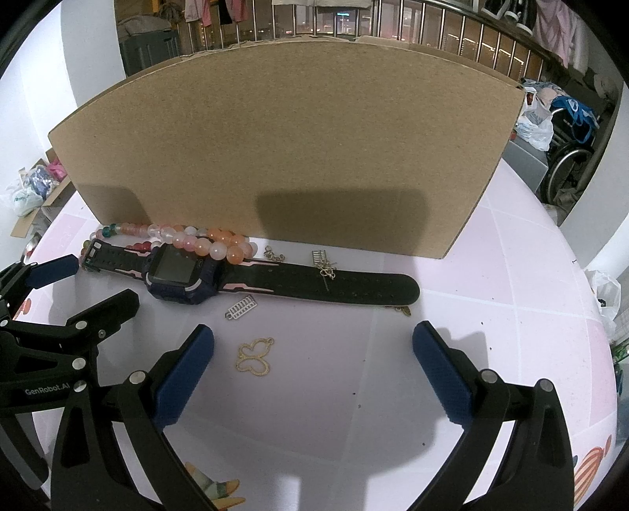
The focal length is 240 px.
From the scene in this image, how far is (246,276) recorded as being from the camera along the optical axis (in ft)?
0.377

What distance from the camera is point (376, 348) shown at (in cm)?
10.8

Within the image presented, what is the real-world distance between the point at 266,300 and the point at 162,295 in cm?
5.5

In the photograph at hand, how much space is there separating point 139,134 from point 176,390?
0.376ft

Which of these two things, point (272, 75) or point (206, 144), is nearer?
point (272, 75)

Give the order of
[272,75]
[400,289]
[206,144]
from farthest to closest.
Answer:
[400,289] → [206,144] → [272,75]

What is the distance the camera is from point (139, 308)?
11.0 cm

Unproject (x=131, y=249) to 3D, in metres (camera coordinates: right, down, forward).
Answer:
(-0.115, -0.007, 0.123)

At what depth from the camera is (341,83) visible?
0.065m

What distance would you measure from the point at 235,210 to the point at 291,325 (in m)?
0.065

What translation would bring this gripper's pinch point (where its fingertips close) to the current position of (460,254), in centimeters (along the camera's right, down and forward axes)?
(10.6, -4.0, 2.0)

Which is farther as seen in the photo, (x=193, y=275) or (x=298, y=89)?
(x=193, y=275)

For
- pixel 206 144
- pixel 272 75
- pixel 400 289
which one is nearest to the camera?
pixel 272 75

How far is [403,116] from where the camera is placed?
0.230ft

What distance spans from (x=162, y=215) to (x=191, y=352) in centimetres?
9.4

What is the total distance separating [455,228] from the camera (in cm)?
11.1

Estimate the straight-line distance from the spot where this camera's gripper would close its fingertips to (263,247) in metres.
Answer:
0.051

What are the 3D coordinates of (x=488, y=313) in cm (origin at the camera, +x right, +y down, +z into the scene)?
(11.5, 3.4, 12.2)

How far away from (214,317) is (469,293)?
152mm

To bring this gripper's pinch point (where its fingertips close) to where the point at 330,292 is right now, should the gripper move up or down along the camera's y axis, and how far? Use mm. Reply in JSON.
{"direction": "up", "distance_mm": 21}

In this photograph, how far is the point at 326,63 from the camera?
61 mm

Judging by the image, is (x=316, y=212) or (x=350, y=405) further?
(x=316, y=212)

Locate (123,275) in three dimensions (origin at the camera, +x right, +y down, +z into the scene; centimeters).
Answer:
(-12.3, 1.0, 12.3)

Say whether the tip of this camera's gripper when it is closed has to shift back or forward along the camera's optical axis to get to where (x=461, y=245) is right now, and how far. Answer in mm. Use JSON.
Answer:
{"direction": "forward", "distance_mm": 25}

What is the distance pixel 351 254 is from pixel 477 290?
0.093m

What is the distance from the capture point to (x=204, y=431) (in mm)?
81

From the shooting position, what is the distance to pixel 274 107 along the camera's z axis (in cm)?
7.3
